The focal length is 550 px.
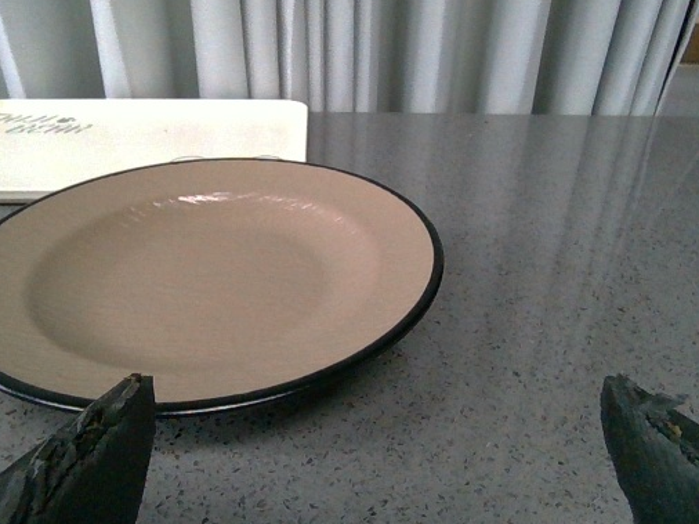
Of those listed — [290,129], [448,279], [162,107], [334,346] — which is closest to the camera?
[334,346]

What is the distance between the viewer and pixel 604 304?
316 millimetres

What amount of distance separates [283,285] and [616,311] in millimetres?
185

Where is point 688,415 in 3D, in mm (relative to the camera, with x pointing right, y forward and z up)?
(146, 242, -66)

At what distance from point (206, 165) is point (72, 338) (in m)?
0.15

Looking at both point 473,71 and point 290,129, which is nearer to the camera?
point 290,129

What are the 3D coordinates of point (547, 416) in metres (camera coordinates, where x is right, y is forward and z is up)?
(0.084, 0.237, -0.066)

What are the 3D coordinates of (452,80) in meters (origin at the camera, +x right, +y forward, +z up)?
(0.125, 0.680, 0.221)

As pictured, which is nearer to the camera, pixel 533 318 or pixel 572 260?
pixel 533 318

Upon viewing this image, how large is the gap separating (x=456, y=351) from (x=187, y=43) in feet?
1.76

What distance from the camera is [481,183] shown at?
1.563ft

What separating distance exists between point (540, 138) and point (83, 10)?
534 mm

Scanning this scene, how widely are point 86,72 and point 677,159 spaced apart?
663 millimetres

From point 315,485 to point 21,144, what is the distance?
0.50 metres

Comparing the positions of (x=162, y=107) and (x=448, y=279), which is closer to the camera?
(x=448, y=279)

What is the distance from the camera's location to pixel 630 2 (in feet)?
2.04

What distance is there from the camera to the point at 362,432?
22.4 centimetres

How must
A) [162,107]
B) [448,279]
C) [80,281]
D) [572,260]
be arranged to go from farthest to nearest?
[162,107]
[572,260]
[448,279]
[80,281]

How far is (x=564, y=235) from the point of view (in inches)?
15.47

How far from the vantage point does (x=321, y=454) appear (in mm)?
213

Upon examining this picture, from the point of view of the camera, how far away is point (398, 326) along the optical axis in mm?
207

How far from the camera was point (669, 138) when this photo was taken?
60.8 centimetres

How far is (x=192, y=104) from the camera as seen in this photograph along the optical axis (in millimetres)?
628
